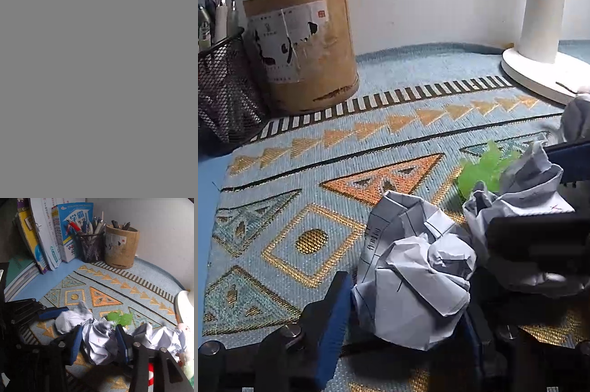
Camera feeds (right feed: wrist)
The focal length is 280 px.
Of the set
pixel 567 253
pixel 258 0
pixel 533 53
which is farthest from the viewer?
pixel 533 53

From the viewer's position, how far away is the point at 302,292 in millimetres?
132

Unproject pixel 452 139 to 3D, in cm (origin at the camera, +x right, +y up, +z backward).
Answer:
(4.5, 4.3, -20.6)

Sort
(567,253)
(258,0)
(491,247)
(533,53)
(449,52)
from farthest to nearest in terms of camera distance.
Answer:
(449,52) > (533,53) > (258,0) > (491,247) > (567,253)

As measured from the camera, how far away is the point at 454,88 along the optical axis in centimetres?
26.3

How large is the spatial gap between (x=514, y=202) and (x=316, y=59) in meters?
0.203

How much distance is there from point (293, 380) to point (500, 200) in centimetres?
9.6

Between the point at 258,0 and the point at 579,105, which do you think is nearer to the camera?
the point at 579,105

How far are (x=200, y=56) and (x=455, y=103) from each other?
234mm

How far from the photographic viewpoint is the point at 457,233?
0.393 feet

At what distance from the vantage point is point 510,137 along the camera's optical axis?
0.205 m

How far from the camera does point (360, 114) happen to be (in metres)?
0.241

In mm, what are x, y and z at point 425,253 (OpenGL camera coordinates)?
(12, -21, -99)

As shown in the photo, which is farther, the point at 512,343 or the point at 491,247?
the point at 491,247

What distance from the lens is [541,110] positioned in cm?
23.2

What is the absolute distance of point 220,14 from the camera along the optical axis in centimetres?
17.4

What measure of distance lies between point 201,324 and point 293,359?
0.319ft

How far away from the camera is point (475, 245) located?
10.8 cm

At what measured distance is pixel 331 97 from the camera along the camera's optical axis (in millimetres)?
249

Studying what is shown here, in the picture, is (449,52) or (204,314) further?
(449,52)

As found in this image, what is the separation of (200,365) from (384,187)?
0.144 metres

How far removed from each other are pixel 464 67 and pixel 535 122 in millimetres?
127

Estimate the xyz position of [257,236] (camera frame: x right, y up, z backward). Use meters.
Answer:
(-0.086, -0.025, -0.158)
